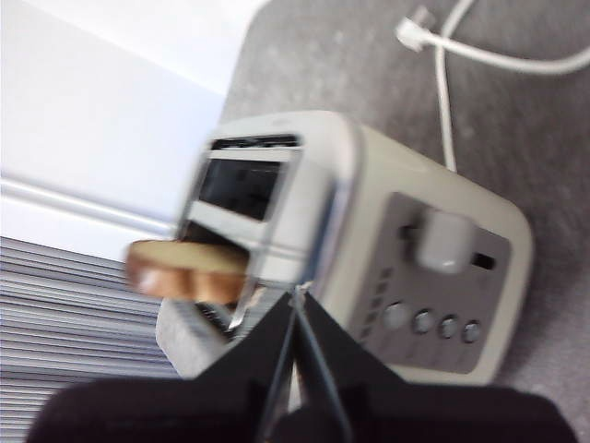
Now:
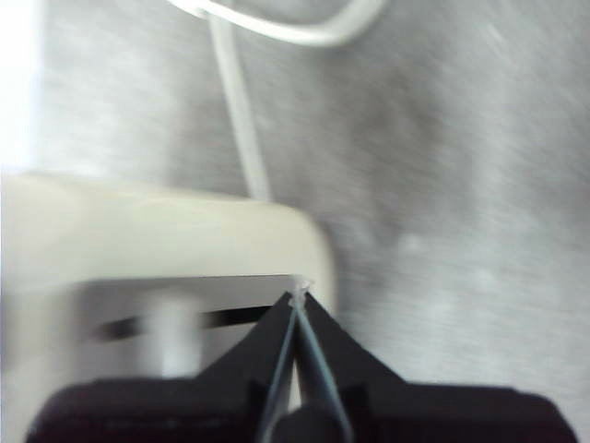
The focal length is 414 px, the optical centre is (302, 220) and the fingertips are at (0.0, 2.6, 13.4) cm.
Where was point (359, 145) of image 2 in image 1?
[575, 154]
